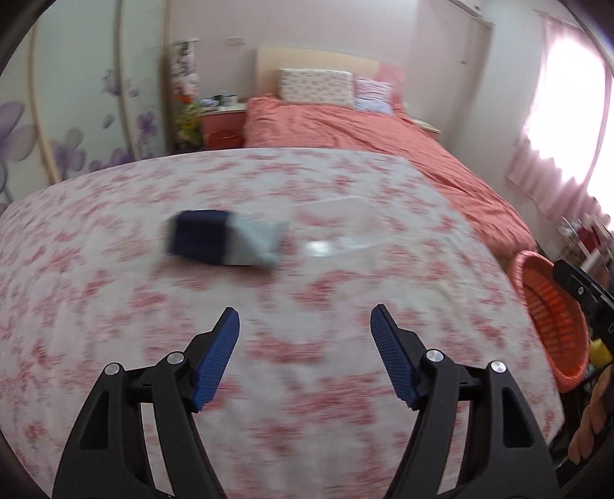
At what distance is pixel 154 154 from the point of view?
5.360ft

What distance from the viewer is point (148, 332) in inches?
6.15

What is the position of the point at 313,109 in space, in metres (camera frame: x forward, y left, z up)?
(1.676, -0.058, 1.134)

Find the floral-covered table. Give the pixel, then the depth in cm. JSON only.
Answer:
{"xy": [114, 307], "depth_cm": 16.3}

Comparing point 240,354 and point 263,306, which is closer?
point 240,354

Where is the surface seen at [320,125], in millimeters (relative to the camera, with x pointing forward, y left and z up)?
(1403, -95, 818)

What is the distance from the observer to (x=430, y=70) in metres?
1.869

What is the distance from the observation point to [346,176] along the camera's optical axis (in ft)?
1.190

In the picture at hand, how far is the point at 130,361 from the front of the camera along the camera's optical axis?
0.135m

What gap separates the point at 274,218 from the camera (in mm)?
271

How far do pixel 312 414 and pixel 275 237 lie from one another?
15.9 centimetres

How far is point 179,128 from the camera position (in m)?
1.837

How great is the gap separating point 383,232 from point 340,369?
172 millimetres

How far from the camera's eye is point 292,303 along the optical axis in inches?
7.74

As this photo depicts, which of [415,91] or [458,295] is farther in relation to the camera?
[415,91]

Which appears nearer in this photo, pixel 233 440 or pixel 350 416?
pixel 233 440

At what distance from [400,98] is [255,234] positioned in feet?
8.681

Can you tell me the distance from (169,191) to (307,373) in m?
0.299
